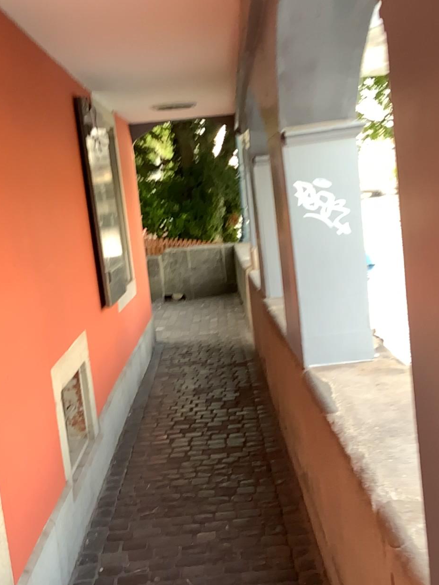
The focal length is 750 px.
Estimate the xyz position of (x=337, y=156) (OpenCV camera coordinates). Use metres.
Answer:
(0.45, -0.52, 2.87)

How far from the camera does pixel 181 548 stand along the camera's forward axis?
3.07 meters

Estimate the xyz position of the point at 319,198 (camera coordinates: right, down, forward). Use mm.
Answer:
(382, -359, 2895)

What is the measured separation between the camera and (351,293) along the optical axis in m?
2.95

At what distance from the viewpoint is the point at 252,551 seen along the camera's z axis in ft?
9.80

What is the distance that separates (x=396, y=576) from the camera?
150 centimetres

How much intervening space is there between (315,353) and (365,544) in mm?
1237

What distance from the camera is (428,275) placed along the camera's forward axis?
1.06 metres

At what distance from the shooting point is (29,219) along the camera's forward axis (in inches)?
121

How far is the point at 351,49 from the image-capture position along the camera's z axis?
254cm

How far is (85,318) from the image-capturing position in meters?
4.10

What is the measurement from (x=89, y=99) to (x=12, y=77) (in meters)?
1.91

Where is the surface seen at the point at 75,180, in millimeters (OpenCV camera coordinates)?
(-787, -610, 4171)

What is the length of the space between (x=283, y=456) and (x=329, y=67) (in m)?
2.02

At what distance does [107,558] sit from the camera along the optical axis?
303 centimetres

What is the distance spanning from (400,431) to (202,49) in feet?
8.35

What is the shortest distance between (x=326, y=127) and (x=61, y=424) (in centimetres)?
165
